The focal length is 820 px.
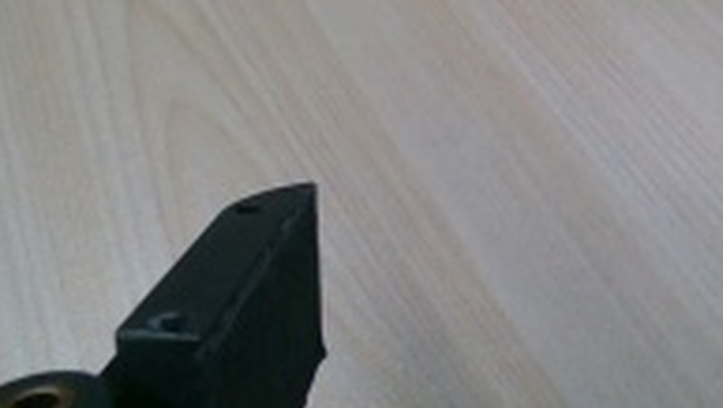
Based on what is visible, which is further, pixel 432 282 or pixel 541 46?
pixel 541 46

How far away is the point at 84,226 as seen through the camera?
0.576 feet

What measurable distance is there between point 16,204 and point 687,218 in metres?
0.138

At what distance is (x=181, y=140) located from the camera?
7.25 inches

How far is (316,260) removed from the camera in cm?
10.6

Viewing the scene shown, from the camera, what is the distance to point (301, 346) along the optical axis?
0.098m

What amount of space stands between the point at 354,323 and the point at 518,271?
0.105ft

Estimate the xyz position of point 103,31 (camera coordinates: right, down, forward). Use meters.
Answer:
(-0.062, -0.042, 0.208)

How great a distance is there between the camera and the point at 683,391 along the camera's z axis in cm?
13.3

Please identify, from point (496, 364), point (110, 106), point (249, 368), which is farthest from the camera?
point (110, 106)

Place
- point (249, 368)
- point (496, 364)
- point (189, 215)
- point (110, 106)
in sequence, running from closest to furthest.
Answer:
point (249, 368) < point (496, 364) < point (189, 215) < point (110, 106)

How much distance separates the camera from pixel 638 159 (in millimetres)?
160

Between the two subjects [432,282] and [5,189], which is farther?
[5,189]

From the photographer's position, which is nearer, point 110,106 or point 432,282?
point 432,282

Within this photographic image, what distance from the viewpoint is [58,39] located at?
20.9 cm

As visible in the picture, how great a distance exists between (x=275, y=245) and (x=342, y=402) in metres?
0.064

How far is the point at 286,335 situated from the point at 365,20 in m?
0.120

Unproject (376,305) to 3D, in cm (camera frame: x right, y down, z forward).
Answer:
(0.3, 1.9, 15.3)

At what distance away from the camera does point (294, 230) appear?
0.093 metres

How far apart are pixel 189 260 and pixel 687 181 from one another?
10.9cm

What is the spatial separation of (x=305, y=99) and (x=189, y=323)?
0.384 ft

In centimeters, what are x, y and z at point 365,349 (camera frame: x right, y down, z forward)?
(0.1, 2.6, 14.9)

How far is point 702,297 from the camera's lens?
0.465 feet
